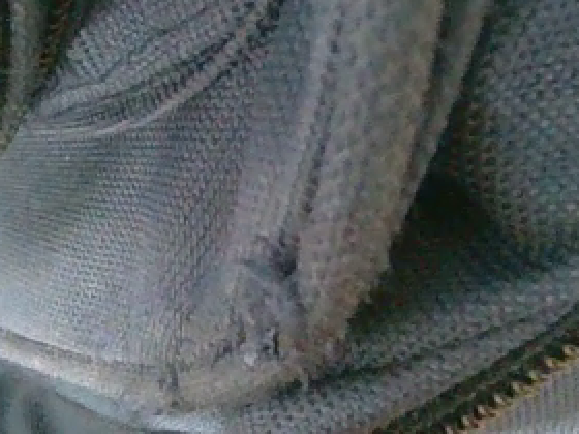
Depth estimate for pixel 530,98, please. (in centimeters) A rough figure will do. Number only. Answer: 7
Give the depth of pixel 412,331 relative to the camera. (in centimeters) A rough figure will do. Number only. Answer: 7
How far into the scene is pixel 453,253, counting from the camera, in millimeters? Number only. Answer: 74
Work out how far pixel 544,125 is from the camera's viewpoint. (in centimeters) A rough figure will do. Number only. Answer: 7
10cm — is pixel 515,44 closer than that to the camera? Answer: Yes.
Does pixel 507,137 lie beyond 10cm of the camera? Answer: No.
